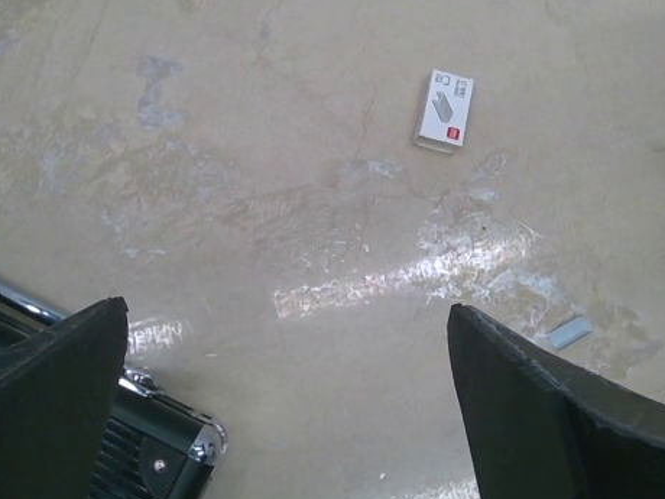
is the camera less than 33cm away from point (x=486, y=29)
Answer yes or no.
no
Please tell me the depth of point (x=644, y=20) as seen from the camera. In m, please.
about 0.435m
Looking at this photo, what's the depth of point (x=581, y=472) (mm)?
about 79mm
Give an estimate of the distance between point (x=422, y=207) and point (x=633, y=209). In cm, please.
about 15.1cm
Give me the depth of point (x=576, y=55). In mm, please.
about 422mm
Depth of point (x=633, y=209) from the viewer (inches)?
about 15.7in
